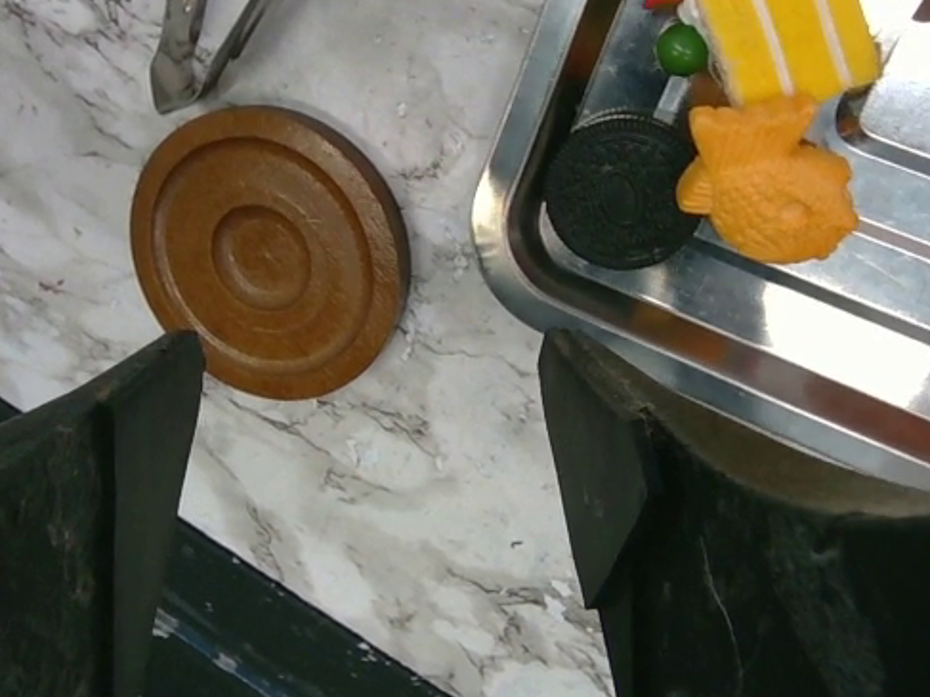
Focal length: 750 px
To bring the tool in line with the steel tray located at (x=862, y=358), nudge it right.
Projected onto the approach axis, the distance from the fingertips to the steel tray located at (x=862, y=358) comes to 0.03 meters.
